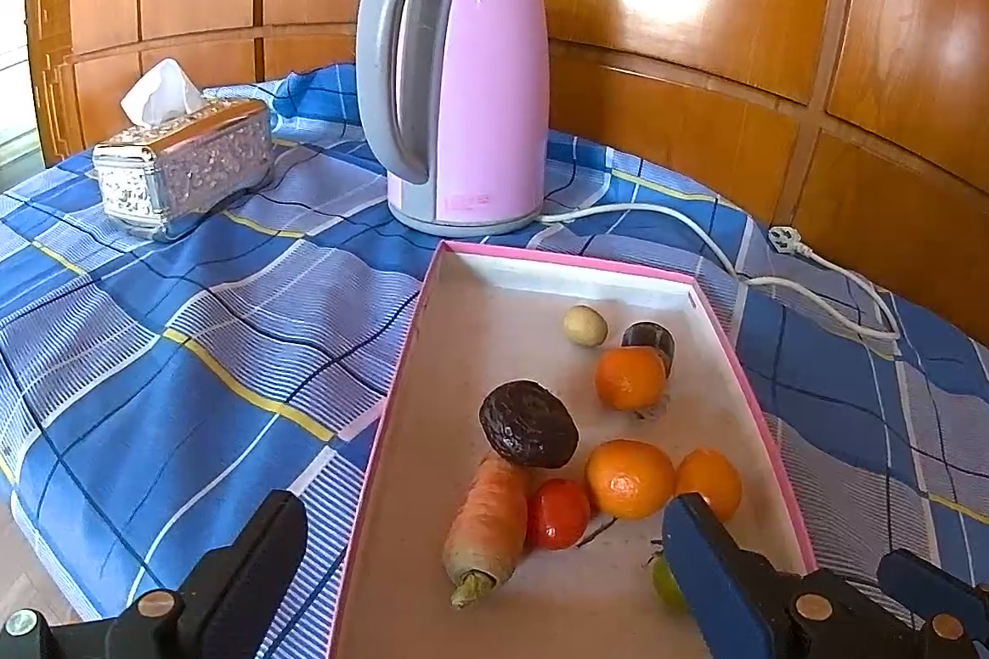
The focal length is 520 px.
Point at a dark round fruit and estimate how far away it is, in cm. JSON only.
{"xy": [528, 425], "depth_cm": 21.0}
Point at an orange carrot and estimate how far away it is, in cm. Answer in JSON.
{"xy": [485, 540], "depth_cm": 18.2}
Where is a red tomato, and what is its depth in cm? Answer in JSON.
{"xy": [561, 509], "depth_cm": 20.3}
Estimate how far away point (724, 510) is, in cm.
21.0
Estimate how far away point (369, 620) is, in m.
0.17
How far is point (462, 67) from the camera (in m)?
0.35
